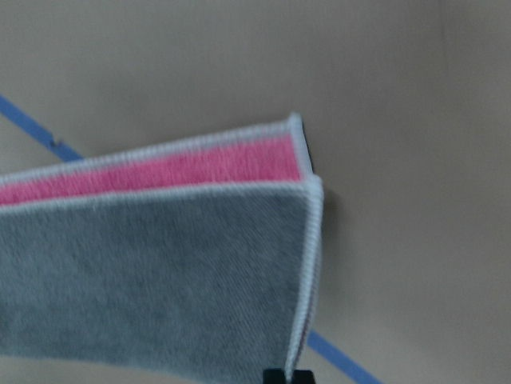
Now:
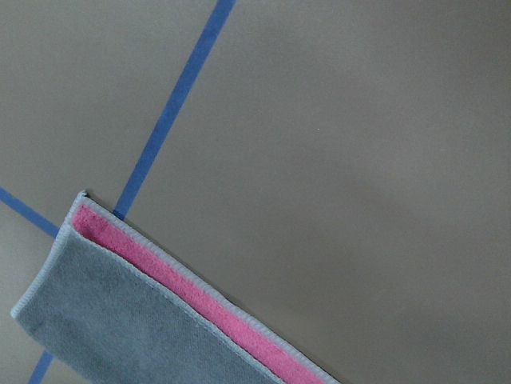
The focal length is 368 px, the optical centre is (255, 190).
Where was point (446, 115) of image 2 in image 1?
out of view
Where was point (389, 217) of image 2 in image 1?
out of view
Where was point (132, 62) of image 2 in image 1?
out of view
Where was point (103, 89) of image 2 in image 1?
out of view
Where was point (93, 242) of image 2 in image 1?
out of view
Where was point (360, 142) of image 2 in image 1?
out of view
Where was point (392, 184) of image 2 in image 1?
out of view
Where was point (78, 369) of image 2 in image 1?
out of view
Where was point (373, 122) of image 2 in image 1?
out of view
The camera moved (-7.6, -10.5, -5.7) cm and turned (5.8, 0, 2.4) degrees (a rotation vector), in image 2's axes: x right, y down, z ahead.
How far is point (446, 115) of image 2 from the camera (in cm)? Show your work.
In image 1: out of view, so can't triangulate
Depth ≈ 20.8 cm
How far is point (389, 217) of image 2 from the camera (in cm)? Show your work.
In image 1: out of view, so can't triangulate
Depth ≈ 22.5 cm
